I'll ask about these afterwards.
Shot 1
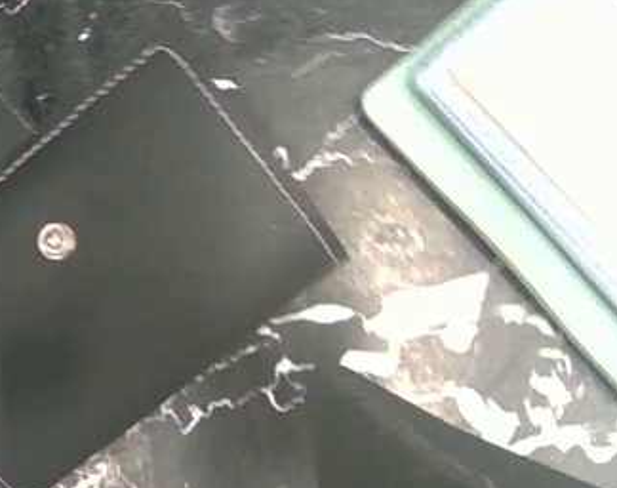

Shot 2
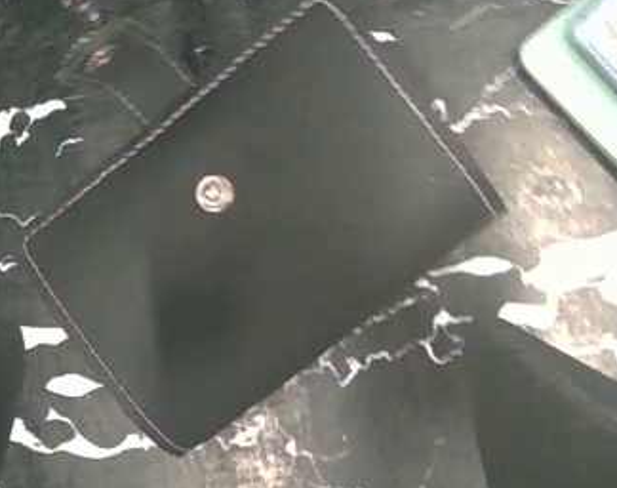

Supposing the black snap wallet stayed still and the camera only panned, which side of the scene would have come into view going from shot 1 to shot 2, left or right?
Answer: Left.
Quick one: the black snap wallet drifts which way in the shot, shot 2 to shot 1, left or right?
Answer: Left.
